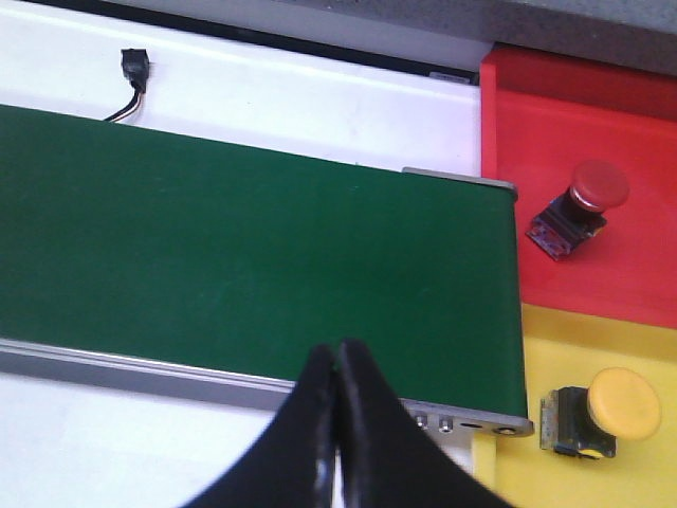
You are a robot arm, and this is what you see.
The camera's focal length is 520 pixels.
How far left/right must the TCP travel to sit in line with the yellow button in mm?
right: 135 millimeters
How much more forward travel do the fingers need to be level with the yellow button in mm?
128 millimeters
